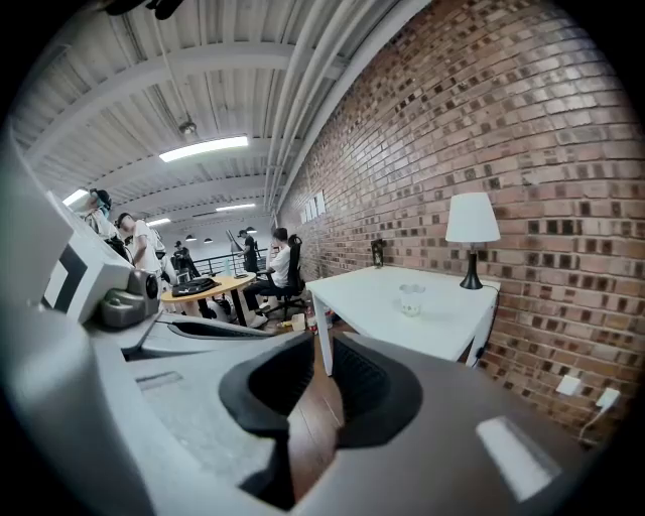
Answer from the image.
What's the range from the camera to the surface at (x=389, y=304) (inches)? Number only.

20.6

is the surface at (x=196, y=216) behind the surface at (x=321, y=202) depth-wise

yes

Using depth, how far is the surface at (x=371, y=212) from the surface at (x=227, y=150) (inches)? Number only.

109.9

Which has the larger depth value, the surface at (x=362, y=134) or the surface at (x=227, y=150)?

surface at (x=227, y=150)

